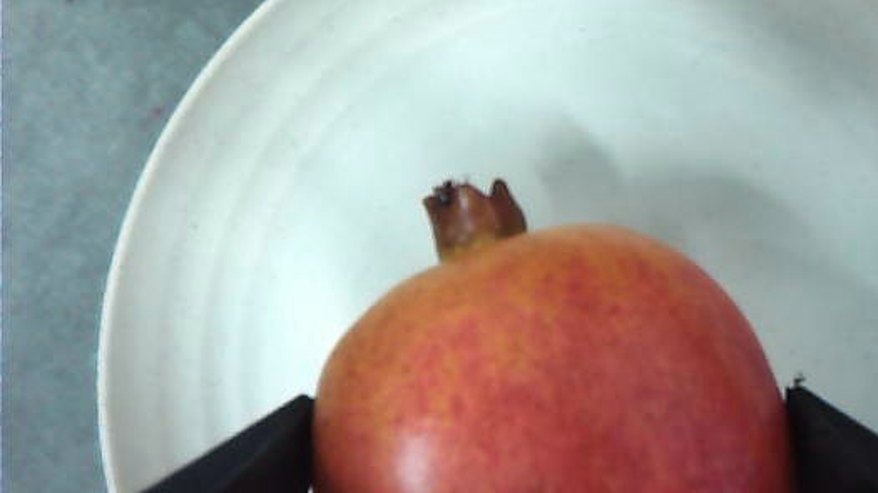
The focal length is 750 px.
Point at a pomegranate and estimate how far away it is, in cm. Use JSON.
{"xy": [552, 447], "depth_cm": 9.3}
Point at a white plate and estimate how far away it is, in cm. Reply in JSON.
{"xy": [689, 59], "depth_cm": 16.8}
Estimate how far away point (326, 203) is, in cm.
18.0
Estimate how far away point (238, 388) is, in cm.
18.3
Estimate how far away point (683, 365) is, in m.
0.10
